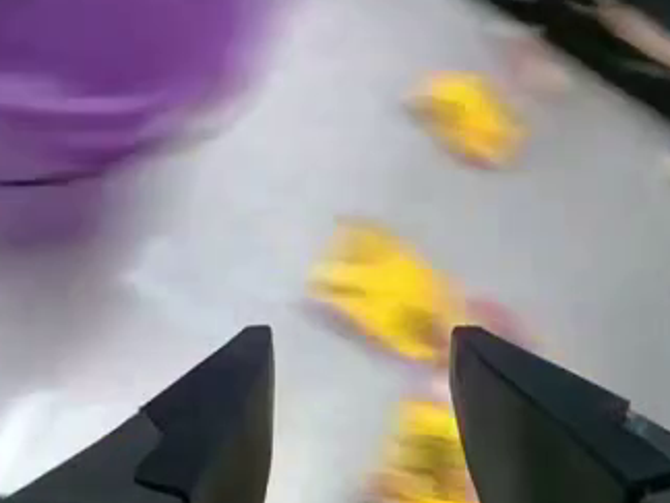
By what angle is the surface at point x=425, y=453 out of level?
12°.
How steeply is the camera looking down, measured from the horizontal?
49°.
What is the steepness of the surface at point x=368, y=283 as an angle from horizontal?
4°.
